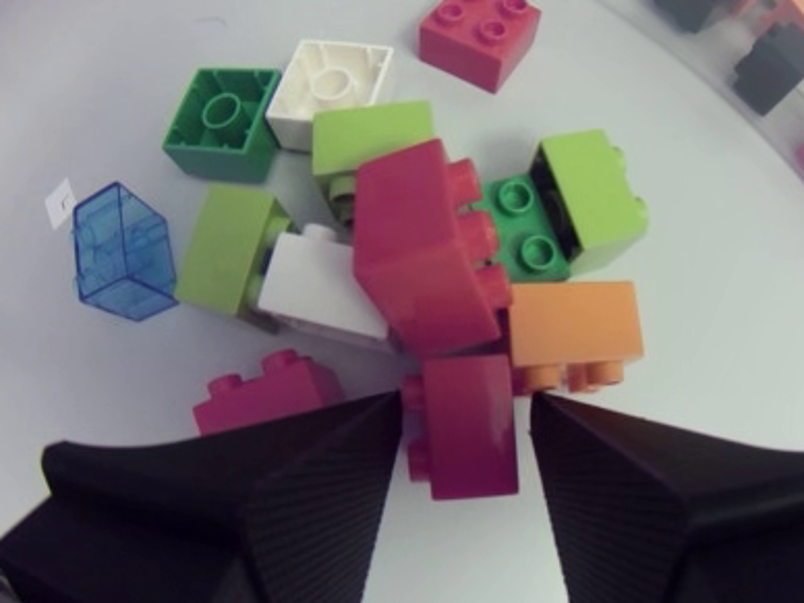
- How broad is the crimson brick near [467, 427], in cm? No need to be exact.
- 2 cm
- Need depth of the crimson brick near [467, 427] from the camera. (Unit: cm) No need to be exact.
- 9 cm
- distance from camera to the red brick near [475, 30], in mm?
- 141 mm
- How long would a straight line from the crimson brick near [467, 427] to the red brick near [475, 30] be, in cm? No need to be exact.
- 12 cm
